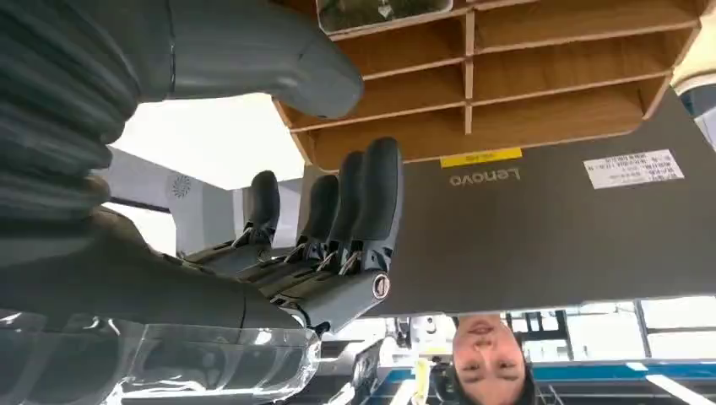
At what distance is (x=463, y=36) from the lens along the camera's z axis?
17.2 cm

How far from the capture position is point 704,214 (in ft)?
0.874

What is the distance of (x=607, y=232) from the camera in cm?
27.8

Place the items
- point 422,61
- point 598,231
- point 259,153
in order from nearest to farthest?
point 422,61
point 598,231
point 259,153

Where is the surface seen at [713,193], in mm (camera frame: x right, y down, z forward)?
(268, -9, 273)

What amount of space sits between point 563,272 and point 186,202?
1.446 meters

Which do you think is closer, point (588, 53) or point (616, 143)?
point (588, 53)

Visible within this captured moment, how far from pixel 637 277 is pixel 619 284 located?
1.4cm

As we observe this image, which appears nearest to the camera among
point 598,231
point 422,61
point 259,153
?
point 422,61

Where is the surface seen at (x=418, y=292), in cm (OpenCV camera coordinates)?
(4.8, 7.0, 29.2)

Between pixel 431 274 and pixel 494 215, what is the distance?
0.245ft

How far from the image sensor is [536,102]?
216mm

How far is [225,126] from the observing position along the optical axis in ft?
1.524

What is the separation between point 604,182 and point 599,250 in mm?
63

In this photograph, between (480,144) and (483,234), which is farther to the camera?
(483,234)

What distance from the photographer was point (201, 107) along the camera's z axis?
0.411 meters

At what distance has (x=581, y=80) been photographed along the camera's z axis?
18.7 centimetres

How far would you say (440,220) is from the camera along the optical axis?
0.321 metres

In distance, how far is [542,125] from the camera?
8.38 inches

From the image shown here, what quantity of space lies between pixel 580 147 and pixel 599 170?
2.8 centimetres

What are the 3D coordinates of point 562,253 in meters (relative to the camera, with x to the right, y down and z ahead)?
(0.157, 0.037, 0.279)

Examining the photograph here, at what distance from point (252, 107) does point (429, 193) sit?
0.232 meters

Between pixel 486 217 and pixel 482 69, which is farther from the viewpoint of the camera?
pixel 486 217
